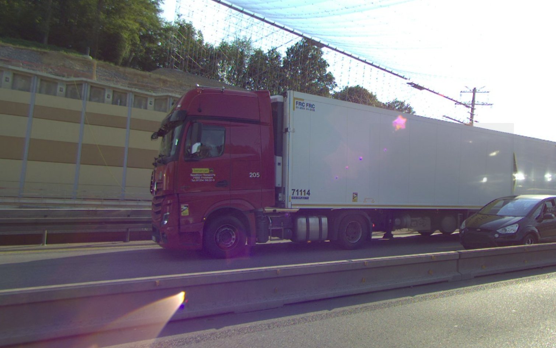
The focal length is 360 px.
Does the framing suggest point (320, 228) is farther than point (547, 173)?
No

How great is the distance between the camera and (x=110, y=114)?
48040 mm

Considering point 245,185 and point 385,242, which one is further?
point 385,242

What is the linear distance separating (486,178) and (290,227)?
324 inches

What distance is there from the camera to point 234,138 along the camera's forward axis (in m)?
8.66

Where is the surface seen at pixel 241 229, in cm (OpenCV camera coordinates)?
(-84, 125, 861)

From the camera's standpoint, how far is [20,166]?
42.8 m

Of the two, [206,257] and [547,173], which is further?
[547,173]

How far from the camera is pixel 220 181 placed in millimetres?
8490

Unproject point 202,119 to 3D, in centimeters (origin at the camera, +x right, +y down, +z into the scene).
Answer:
(-167, -117, 840)

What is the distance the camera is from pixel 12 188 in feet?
138

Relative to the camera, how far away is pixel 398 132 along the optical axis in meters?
10.9

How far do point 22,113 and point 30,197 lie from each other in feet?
34.6

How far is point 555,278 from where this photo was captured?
6.21 m

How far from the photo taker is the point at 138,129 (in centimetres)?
4922

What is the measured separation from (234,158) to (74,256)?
3.93 meters

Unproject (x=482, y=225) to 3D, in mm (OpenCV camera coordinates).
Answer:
(5550, 1349, 9374)

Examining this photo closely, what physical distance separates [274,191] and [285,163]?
2.42 feet

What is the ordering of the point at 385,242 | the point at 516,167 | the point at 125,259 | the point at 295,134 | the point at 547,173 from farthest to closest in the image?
the point at 547,173
the point at 516,167
the point at 385,242
the point at 295,134
the point at 125,259

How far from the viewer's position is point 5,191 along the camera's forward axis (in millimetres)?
41727

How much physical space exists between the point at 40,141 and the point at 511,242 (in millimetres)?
48495

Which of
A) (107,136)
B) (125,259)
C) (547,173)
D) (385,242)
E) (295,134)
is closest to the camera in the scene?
(125,259)

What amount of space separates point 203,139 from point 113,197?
124 ft
